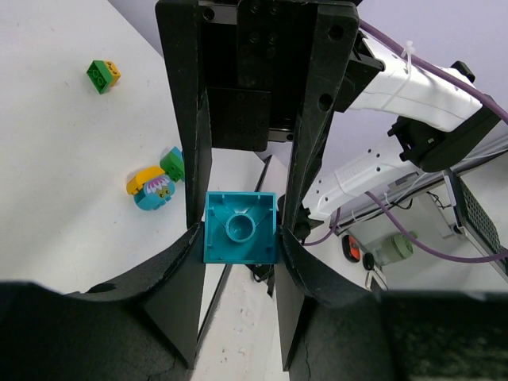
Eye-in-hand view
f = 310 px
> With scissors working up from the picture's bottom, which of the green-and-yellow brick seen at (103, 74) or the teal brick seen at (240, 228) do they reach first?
the teal brick
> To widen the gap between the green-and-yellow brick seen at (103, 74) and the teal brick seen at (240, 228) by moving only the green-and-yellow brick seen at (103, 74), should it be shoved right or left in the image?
left
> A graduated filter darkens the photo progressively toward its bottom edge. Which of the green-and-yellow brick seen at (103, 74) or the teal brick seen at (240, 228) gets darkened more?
the teal brick
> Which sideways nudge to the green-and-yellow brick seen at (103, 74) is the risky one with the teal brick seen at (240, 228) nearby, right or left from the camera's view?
right
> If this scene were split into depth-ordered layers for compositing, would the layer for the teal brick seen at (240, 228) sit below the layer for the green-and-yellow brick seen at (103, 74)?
no
